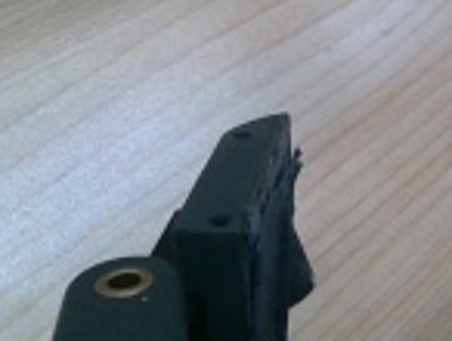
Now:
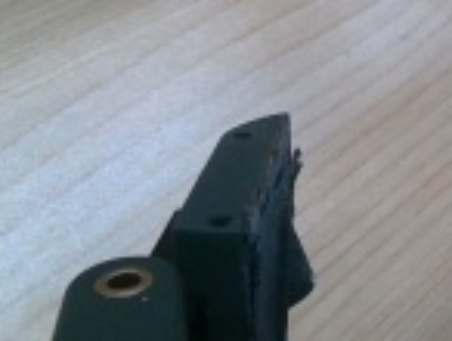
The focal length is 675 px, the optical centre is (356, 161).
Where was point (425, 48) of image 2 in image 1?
[408, 44]
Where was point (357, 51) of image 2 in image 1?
[338, 47]
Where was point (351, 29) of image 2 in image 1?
[332, 25]
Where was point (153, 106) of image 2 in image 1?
[128, 106]
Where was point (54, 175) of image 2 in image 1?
[26, 176]
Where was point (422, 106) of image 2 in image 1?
[405, 103]
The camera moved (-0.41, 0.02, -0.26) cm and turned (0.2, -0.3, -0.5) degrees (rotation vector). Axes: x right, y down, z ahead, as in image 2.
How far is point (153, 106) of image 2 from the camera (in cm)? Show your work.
In image 1: (128, 106)
Lens distortion: small
Without the rotation = (128, 106) rotated by (-0.2, 0.3, 0.5) degrees = (132, 106)
Parallax in x = 132 - 153 = -21 px
Pixels from centre = 132 - 356 = -224 px
Depth = (focal length * move right - pixels from centre * move ahead) / parallax = (675 * (-0.41) - (-224) * (-0.26)) / (-21) = (-276.75 - 58.24) / (-21) = -334.99 / (-21) = 16.0 cm
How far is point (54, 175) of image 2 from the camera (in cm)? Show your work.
In image 1: (26, 176)
Lens distortion: small
Without the rotation = (26, 176) rotated by (-0.2, 0.3, 0.5) degrees = (30, 175)
Parallax in x = 30 - 54 = -24 px
Pixels from centre = 30 - 356 = -326 px
Depth = (focal length * move right - pixels from centre * move ahead) / parallax = (675 * (-0.41) - (-326) * (-0.26)) / (-24) = (-276.75 - 84.76) / (-24) = -361.51 / (-24) = 15.1 cm
